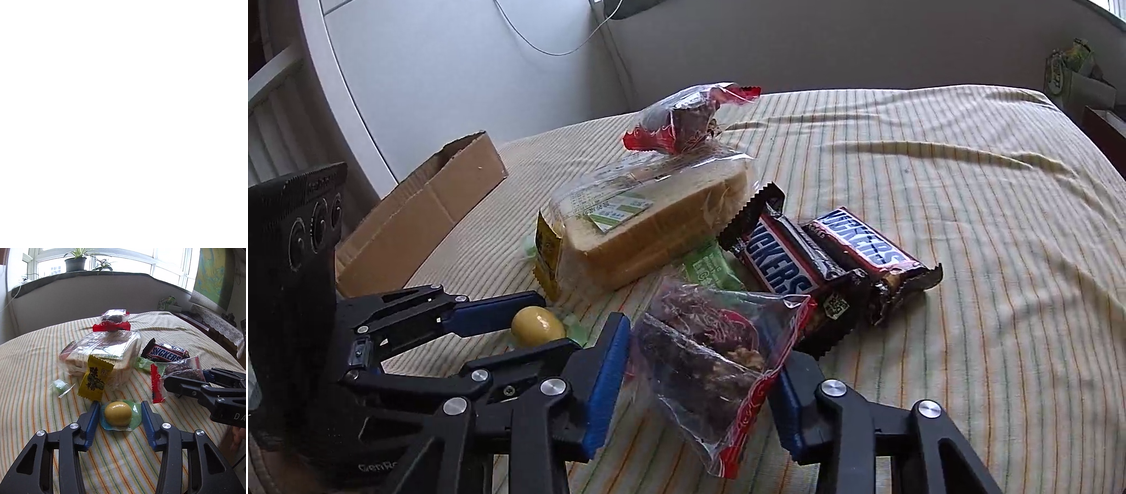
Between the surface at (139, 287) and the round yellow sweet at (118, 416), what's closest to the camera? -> The round yellow sweet at (118, 416).
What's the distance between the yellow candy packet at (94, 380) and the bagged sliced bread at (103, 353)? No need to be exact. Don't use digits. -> Thirty-one millimetres.
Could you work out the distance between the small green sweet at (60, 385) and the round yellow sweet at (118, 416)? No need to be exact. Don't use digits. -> Seventy-five millimetres.
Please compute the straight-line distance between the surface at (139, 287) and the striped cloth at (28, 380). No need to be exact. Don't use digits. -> Eight hundred sixty-nine millimetres.
